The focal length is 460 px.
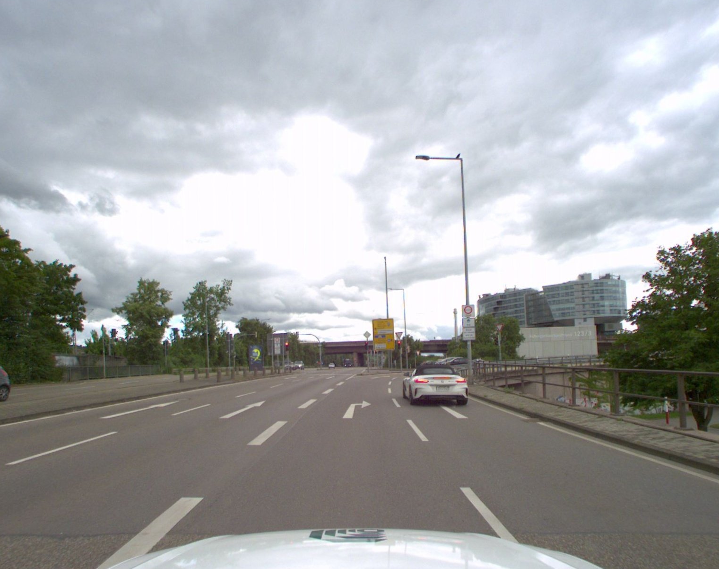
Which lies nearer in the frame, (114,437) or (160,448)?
(160,448)

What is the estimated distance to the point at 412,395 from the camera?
14.4 meters

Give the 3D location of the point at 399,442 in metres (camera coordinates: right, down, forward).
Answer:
(0.70, 2.79, 7.93)

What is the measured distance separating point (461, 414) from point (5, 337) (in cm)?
2757

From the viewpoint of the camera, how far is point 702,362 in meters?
24.3

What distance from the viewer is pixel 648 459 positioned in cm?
656

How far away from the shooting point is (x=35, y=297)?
27.2 meters

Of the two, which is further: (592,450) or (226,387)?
(226,387)

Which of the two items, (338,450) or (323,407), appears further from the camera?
(323,407)

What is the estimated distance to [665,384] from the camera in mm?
25650

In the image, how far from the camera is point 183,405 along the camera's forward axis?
14758mm

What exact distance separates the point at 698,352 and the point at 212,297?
58.4 meters

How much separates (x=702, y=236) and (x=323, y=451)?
27.3m

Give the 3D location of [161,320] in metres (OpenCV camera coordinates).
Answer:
(-22.30, 4.03, 50.32)

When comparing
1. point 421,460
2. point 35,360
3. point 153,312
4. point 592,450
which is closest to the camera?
point 421,460

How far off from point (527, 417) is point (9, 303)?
95.2ft

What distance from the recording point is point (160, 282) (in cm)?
4986

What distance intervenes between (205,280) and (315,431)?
62.7 metres

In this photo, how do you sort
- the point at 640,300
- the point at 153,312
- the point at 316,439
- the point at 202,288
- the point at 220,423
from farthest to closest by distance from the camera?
the point at 202,288
the point at 153,312
the point at 640,300
the point at 220,423
the point at 316,439

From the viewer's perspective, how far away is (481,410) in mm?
13209

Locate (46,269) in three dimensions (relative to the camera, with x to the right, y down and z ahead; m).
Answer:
(-21.34, -0.94, 30.70)

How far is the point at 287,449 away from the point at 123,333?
150ft

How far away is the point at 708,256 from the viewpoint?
85.0ft
